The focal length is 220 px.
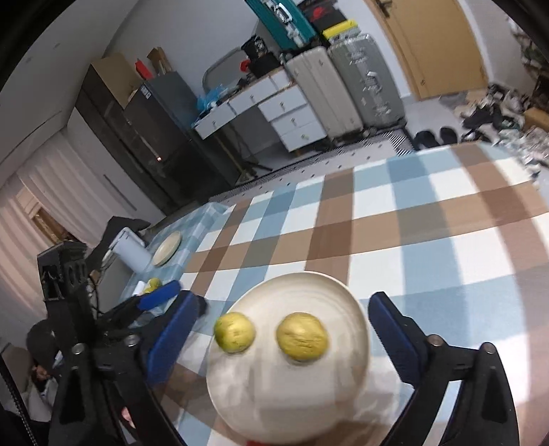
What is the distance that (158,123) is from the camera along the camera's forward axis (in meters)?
1.746

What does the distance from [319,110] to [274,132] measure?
2.401 ft

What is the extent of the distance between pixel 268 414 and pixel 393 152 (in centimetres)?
137.5

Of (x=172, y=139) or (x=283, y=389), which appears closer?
(x=283, y=389)

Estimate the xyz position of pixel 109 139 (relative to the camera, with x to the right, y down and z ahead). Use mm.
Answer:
(-2113, -1096, 2048)

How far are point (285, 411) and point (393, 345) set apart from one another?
156 mm

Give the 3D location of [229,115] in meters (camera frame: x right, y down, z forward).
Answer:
(-0.370, -0.879, 1.602)

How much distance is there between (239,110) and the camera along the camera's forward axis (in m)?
1.565

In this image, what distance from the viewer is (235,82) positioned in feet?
5.834

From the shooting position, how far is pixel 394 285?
19.9 cm

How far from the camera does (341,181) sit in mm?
392

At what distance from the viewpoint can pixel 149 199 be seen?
2.694m

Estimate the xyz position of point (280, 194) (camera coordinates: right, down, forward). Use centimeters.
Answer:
(1.4, -6.5, 48.9)

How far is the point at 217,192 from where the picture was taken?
224.1cm

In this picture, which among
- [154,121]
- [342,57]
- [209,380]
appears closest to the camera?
[209,380]

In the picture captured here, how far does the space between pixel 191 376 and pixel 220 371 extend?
3.03 inches

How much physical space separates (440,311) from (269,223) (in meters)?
0.331

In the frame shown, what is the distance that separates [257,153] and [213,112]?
2.537 feet

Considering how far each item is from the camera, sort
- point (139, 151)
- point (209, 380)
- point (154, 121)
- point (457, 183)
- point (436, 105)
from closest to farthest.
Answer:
1. point (209, 380)
2. point (457, 183)
3. point (436, 105)
4. point (154, 121)
5. point (139, 151)

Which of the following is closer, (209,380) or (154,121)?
(209,380)

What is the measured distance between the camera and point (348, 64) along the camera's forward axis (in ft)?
3.668

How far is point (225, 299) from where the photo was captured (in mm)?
336

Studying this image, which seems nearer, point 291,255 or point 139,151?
point 291,255
